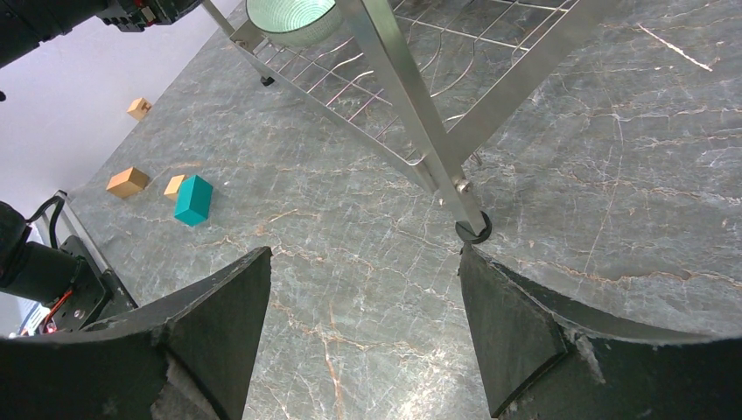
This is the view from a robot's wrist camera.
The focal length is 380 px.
### Distance the end effector must still advance to come level with the bowl located at (297, 22) in mm? A rough figure will do.
283 millimeters.

### Does the bowl located at (297, 22) lie left or right of the jaws?
Left.

